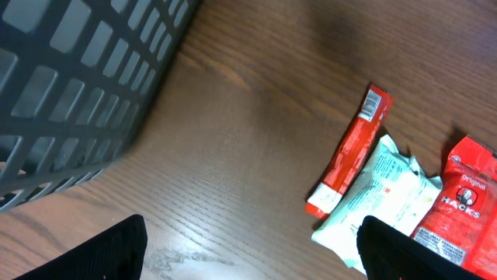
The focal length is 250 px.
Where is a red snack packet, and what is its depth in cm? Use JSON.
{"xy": [347, 159], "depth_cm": 26.8}
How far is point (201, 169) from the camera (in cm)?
28.1
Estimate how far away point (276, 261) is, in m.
0.273
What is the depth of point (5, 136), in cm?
12.3
